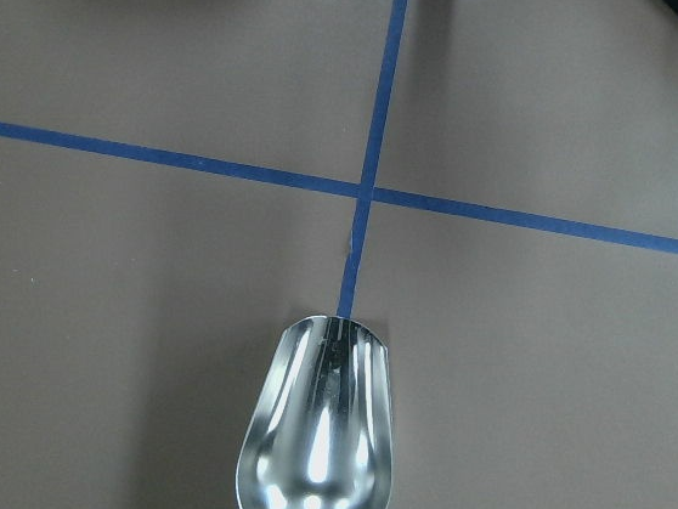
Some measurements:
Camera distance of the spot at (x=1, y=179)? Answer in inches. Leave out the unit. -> 15.7
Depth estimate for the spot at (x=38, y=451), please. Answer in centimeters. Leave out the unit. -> 39.1
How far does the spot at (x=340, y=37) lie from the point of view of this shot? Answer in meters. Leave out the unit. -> 0.400
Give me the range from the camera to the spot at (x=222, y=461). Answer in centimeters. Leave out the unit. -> 39.1
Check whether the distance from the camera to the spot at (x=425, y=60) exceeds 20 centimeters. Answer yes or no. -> Yes.
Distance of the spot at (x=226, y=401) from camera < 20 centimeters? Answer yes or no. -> No.
